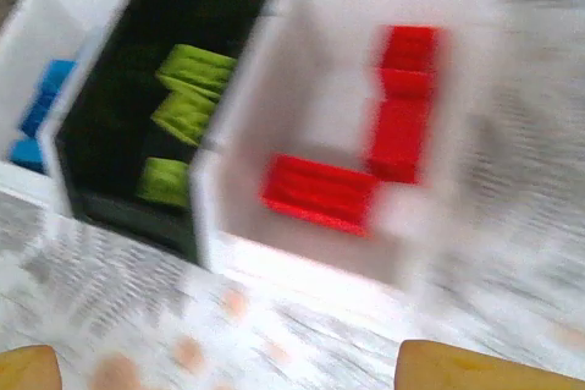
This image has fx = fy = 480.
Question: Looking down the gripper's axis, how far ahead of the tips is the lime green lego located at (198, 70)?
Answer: 29.3 cm.

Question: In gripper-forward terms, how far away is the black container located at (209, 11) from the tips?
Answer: 28.2 cm.

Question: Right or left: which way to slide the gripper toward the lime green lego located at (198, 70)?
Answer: Left.

